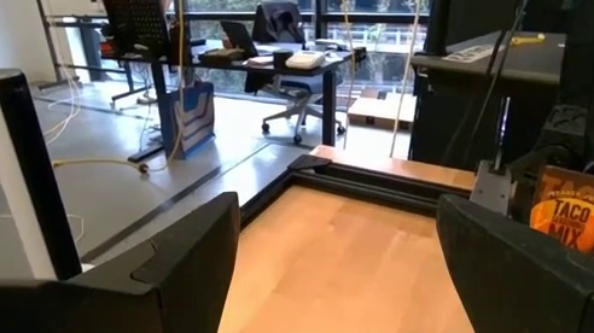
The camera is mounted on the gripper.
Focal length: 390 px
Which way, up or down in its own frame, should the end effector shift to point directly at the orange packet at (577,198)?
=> down
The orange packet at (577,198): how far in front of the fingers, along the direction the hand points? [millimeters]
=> 291
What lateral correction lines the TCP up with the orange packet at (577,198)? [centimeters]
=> 30.7 right
